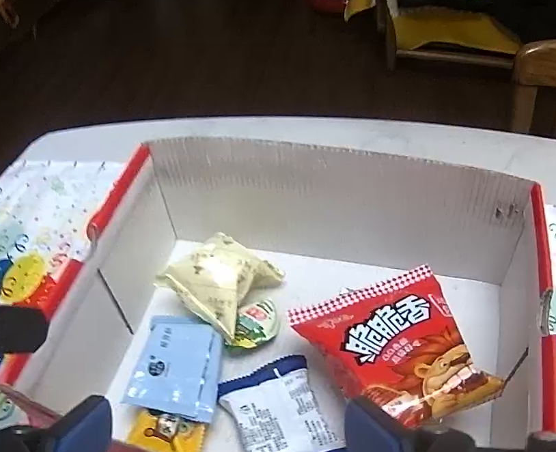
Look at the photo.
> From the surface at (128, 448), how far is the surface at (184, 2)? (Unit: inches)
Roughly 117.6in.
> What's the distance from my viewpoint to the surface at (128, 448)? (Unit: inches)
8.1in from the camera.
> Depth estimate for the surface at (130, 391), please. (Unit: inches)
Approximately 12.0in.
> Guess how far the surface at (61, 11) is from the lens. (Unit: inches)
120.6in.
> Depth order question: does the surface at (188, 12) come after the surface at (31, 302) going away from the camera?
yes
